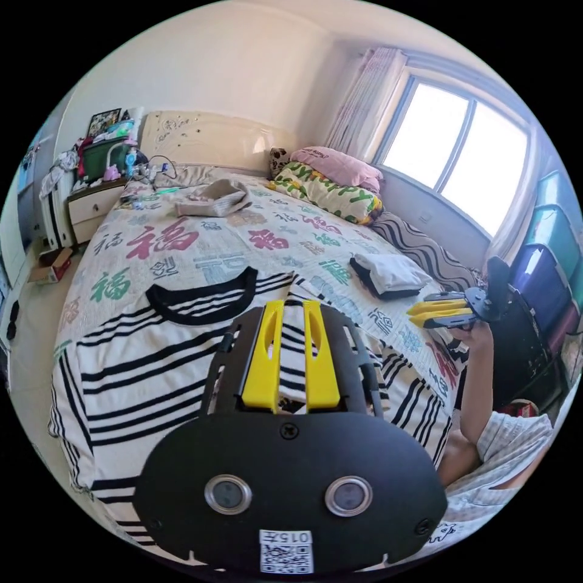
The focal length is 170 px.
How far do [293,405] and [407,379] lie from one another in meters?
0.265

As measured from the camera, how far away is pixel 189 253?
369 millimetres

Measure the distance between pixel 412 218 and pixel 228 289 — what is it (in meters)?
1.668

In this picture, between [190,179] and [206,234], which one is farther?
[190,179]

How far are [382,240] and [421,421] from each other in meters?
1.185

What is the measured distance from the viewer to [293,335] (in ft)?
0.985

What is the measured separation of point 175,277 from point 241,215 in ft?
1.403

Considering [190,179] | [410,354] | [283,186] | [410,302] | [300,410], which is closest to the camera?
[300,410]

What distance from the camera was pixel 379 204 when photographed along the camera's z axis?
1179mm

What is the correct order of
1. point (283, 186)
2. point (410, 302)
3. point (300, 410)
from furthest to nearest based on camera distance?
1. point (283, 186)
2. point (410, 302)
3. point (300, 410)

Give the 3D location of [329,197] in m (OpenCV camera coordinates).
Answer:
(0.256, -0.767, 1.166)

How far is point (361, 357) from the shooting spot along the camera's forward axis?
0.078 metres

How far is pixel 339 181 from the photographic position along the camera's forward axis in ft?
3.914

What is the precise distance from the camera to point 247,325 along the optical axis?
9.6cm

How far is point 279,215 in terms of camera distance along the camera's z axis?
73.7cm

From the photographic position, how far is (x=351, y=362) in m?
0.075

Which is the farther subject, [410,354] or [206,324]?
[410,354]

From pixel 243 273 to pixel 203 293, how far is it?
10.4 centimetres

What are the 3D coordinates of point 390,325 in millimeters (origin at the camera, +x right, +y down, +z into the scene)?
(252, 76, 409)

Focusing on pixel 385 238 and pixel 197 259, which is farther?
pixel 385 238

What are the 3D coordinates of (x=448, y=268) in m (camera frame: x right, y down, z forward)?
(1.084, -0.207, 0.911)

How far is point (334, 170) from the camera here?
118.7cm

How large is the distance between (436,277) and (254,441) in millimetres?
1386
